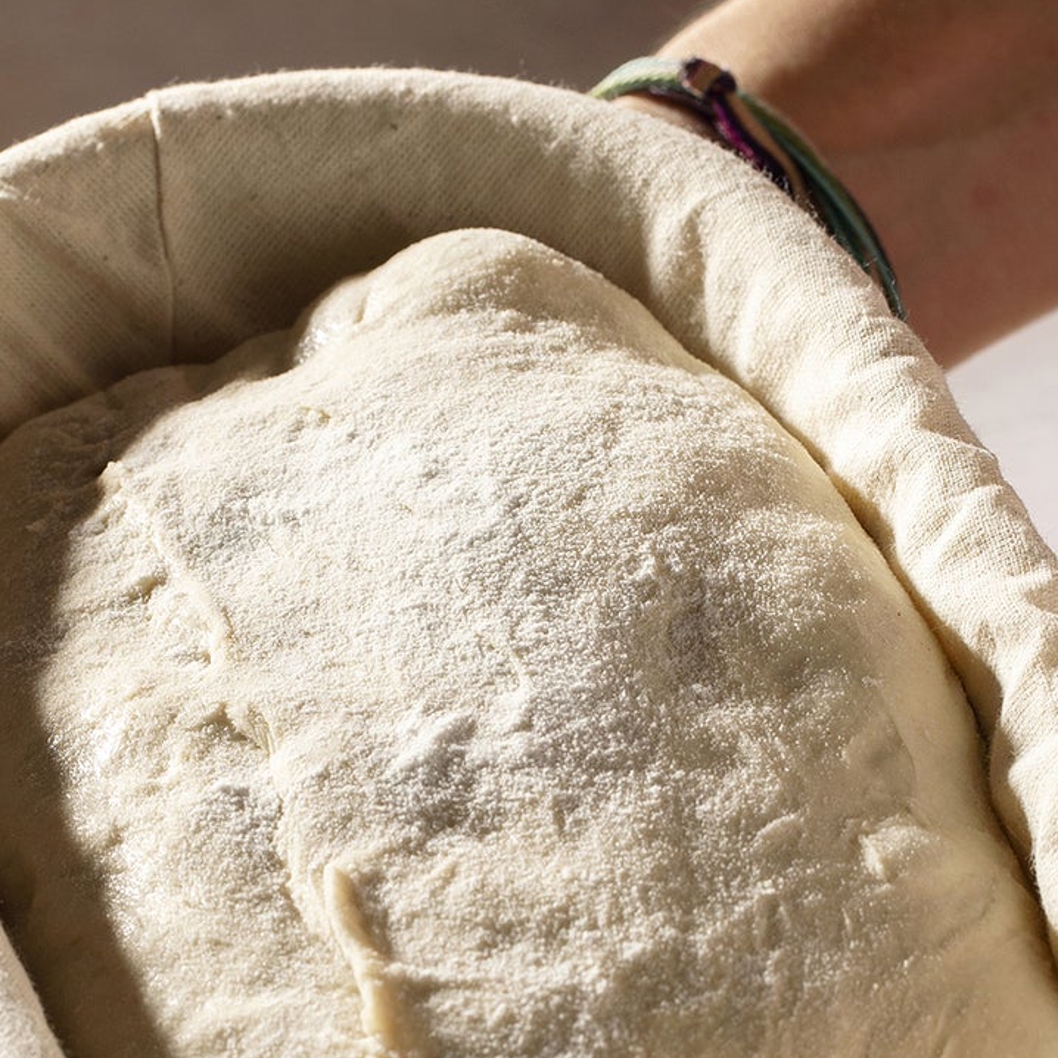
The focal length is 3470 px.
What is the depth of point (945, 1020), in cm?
41.0
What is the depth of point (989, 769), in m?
0.441
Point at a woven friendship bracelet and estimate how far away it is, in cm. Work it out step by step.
Pixel: (761, 151)
Edges: (637, 56), (905, 310)
Size in pixels = sqrt((905 - 637)^2 + (310 - 56)^2) = 369 px
True size: about 6.2 cm
Depth = focal length * true size / size in pixels = 3470 * 6.2 / 369 = 58.3 cm
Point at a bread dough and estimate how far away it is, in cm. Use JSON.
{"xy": [501, 834], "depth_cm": 42.2}
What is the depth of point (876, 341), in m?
0.471
